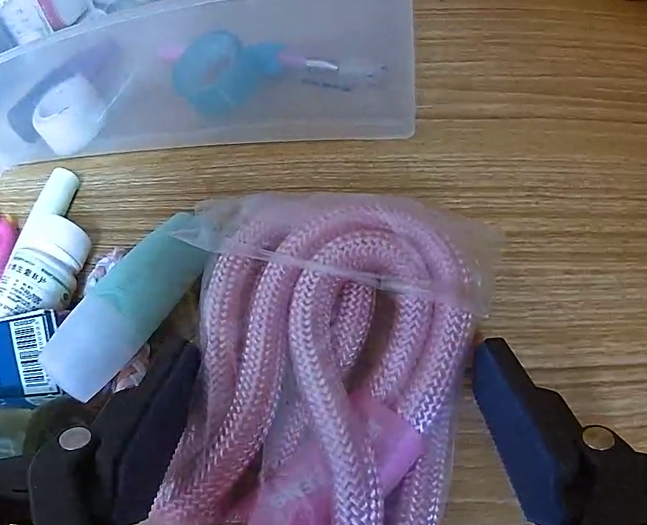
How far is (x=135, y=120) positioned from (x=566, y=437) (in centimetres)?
19.6

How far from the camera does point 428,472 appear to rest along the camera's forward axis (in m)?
0.090

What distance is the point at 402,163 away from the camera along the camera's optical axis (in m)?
0.169

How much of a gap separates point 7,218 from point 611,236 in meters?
0.281

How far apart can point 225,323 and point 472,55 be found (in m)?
0.174

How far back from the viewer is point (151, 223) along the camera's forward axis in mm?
180

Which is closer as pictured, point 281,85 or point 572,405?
point 572,405

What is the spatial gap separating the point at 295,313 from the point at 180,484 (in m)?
0.049

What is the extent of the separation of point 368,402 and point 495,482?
0.151 ft

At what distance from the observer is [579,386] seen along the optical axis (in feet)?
0.370

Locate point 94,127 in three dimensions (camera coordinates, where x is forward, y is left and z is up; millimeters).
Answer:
(193, 110, 63)

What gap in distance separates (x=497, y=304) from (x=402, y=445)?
0.198 feet

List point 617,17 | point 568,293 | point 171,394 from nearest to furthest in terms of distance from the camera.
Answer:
point 171,394
point 568,293
point 617,17

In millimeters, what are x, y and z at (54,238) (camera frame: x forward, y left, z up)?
(153, 103, 8)

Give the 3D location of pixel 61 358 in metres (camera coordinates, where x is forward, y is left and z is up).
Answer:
(0.115, 0.076, -0.029)

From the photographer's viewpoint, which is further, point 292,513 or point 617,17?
point 617,17

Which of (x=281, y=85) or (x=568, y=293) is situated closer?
(x=568, y=293)

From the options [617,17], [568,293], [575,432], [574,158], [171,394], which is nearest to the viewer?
[575,432]

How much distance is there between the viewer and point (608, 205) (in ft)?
0.460

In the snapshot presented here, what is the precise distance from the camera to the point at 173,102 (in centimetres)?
17.3

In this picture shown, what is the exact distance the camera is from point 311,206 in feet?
0.414

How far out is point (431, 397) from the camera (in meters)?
0.097

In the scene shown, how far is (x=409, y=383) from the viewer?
0.099m
